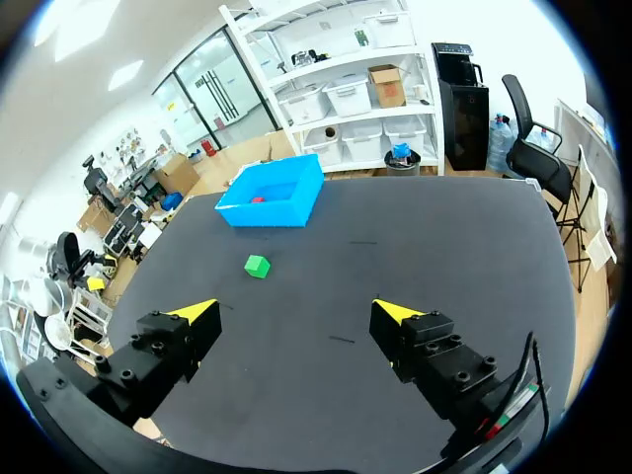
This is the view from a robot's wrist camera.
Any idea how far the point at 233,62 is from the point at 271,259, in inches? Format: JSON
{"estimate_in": 151.7}
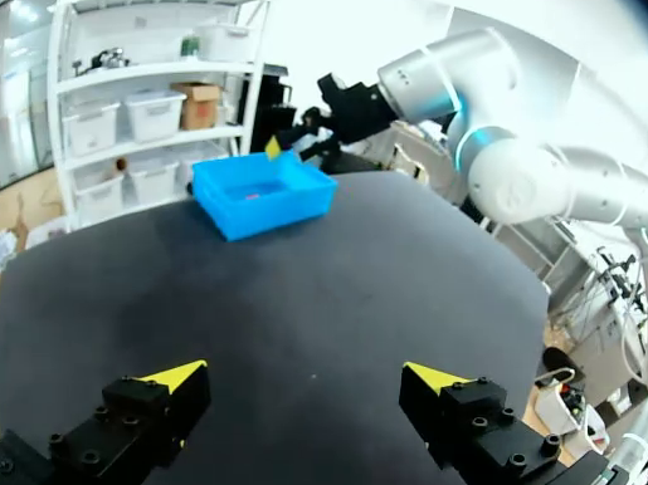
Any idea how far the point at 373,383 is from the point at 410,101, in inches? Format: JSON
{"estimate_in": 13.5}
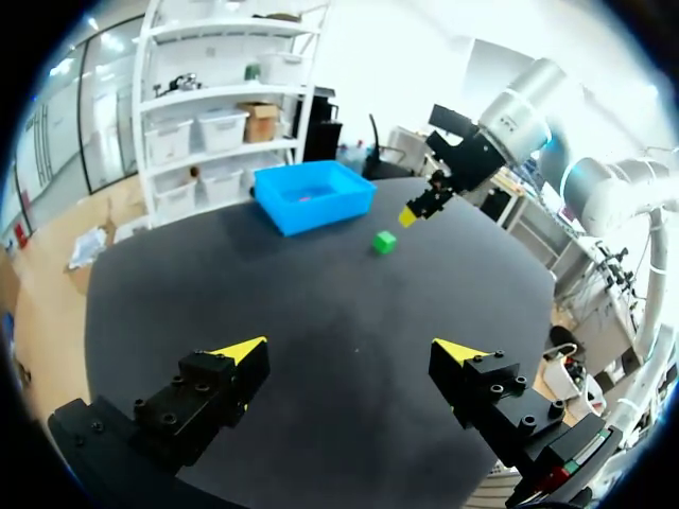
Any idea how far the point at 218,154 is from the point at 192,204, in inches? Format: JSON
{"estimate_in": 15.6}
